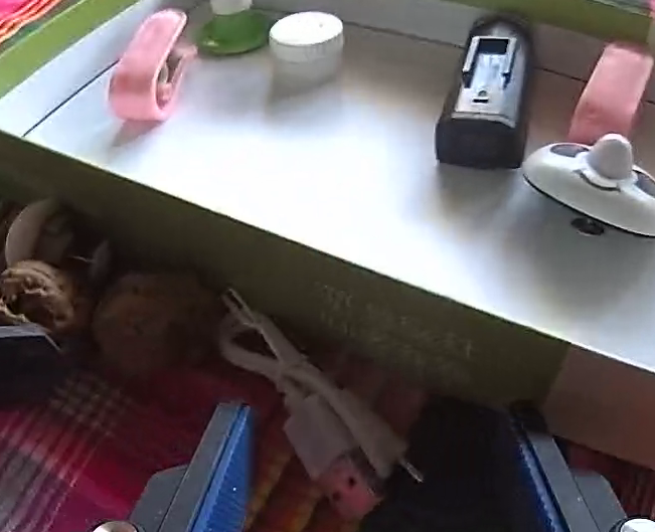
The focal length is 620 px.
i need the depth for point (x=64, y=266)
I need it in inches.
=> The camera is 6.0in from point (x=64, y=266).
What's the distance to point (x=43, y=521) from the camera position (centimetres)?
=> 12.5cm or so.
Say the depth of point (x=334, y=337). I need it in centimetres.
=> It's about 14.3cm away.
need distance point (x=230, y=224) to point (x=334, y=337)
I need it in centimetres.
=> Around 3.6cm, point to point.
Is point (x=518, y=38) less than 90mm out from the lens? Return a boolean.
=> False
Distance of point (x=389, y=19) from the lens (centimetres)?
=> It's about 23.7cm away.
